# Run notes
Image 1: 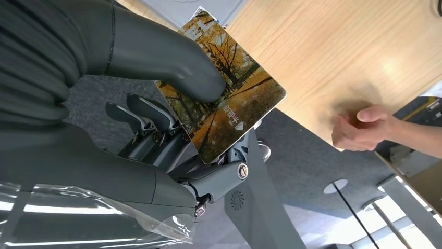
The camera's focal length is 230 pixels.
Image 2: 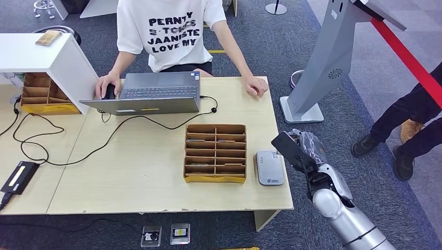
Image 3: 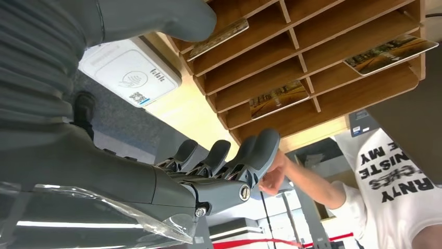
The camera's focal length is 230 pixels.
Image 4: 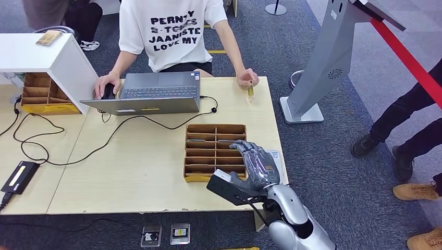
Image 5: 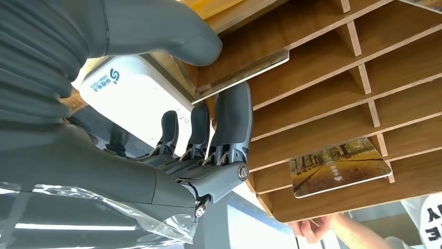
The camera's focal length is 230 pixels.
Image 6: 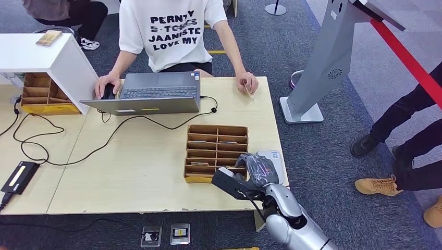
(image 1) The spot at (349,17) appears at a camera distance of 0.29 m.
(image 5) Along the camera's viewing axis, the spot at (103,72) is 0.20 m out.
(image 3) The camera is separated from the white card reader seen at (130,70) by 0.28 m.
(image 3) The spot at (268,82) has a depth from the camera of 0.23 m.
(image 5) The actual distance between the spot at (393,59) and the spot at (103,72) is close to 0.23 m.
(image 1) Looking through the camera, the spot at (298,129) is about 1.64 m away.
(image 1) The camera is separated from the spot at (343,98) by 0.39 m.
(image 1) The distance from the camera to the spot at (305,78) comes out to 0.34 m.
